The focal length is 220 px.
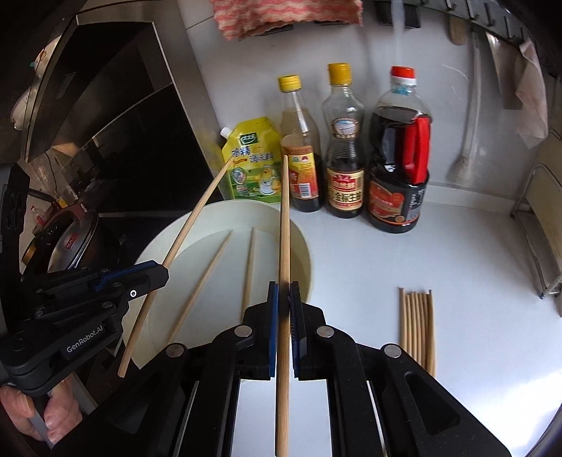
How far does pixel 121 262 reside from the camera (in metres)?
0.343

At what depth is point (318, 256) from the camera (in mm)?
338

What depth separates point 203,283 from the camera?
1.031 feet

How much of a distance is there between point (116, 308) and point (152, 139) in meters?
0.385

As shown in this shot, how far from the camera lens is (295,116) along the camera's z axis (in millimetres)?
283

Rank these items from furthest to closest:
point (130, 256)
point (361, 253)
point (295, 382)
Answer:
point (130, 256) > point (361, 253) > point (295, 382)

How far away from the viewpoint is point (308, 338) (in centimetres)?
7.5

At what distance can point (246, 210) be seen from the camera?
34.5 centimetres

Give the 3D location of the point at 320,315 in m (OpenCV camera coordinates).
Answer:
(0.017, 0.033, 0.089)

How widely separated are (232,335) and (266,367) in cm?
1.7

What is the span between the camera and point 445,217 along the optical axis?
0.329 meters

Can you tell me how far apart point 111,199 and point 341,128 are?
2.408ft

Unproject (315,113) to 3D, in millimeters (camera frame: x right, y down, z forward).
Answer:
(55, -210, 314)

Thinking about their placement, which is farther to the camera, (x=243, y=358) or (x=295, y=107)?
(x=295, y=107)

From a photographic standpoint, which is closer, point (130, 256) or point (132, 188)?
point (130, 256)

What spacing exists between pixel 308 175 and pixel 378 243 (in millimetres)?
160

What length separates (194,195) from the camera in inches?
17.21

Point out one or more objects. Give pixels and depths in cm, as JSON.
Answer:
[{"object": "yellow pouch", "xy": [253, 165], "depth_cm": 41.2}, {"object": "white counter", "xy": [457, 264], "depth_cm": 26.4}, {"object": "bottles", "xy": [344, 158], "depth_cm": 29.7}]
